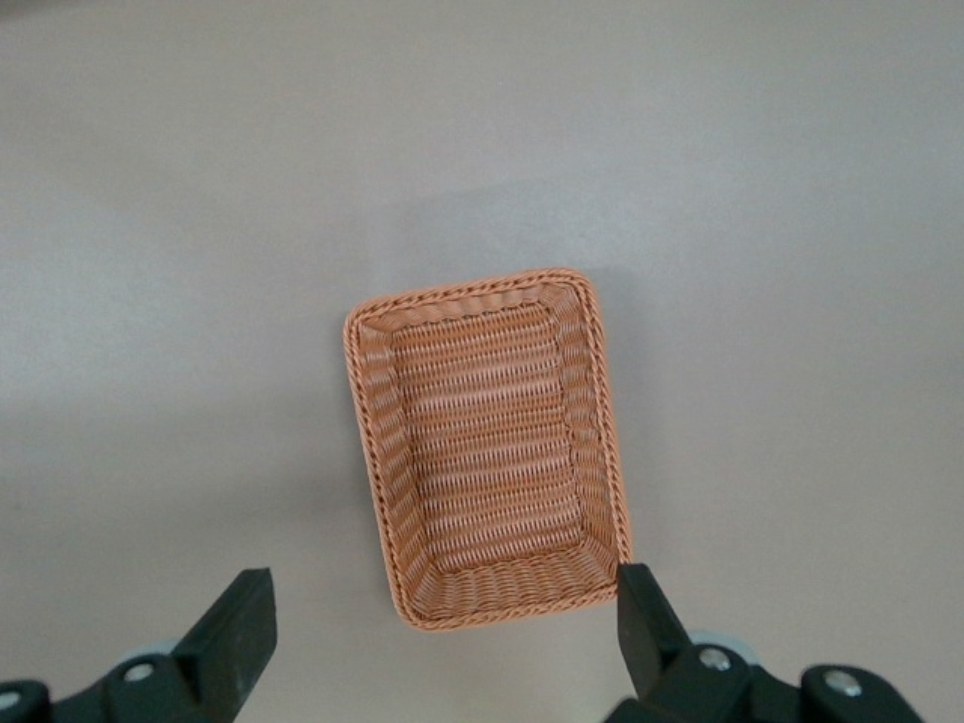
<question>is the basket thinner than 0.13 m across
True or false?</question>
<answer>false</answer>
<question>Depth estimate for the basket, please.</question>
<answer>I'd estimate 0.620 m.</answer>
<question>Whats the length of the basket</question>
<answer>Approximately 0.338 m.</answer>
